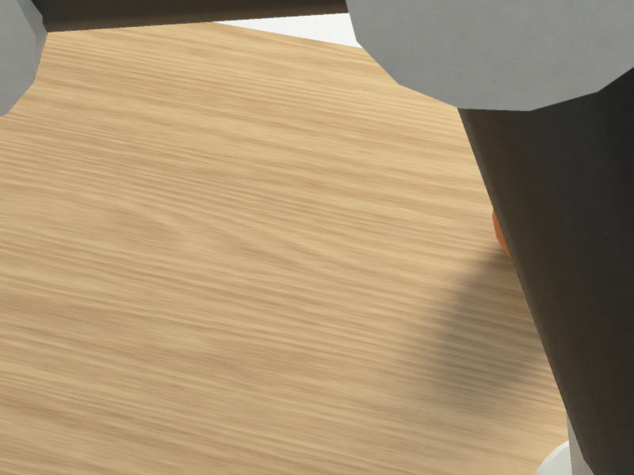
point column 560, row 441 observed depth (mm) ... 672
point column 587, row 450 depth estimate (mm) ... 510
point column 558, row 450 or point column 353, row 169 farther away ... point column 353, row 169
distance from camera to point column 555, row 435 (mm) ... 674
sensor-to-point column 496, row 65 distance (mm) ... 295
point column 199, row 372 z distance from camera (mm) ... 703
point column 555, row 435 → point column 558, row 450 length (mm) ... 43
